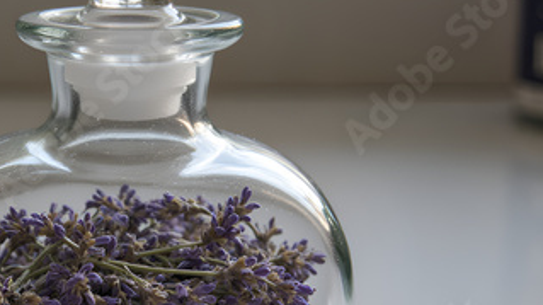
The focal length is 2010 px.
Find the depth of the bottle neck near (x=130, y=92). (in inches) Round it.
~15 in
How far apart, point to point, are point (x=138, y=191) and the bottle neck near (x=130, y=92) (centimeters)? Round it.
~2 cm
